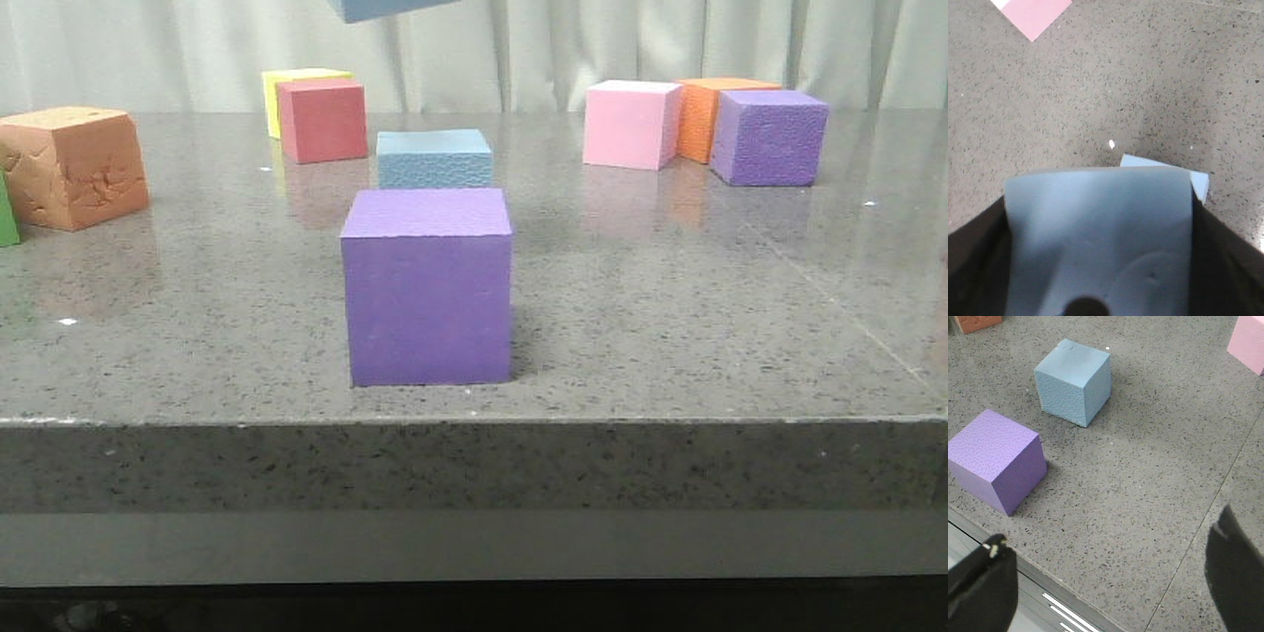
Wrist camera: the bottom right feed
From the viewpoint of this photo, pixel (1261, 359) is 40 centimetres away.
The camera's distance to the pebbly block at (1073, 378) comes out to 32 centimetres.
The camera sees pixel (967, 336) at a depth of 46 centimetres.
